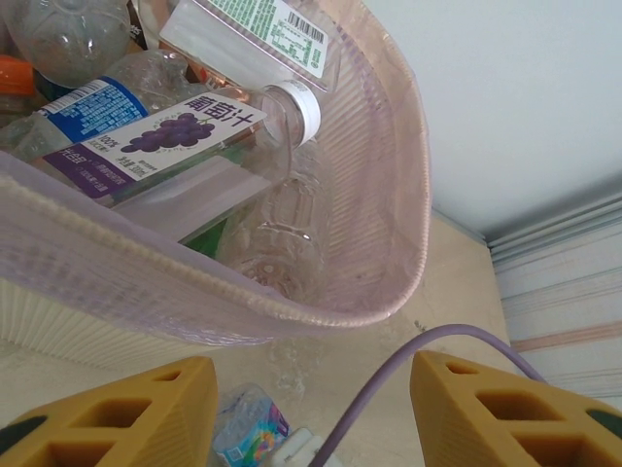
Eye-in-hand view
Q1. Determine whether the green-and-white-labelled bottle at (258, 39) lies to the right or left of the gripper in image coordinates.
1. left 2. right
A1. 1. left

Q2. Is the grape-labelled bottle at (165, 136) situated to the left of the gripper?
1. No 2. Yes
A2. 2. Yes

Q3. To be placed on the green-and-white-labelled bottle at (258, 39), does the grape-labelled bottle at (165, 136) have to go down or up in the frame?
1. down 2. up
A3. 2. up

Q4. Is advancing the gripper 4.2 inches too little to take its fingertips up to the green-and-white-labelled bottle at (258, 39)?
1. Yes 2. No
A4. 1. Yes

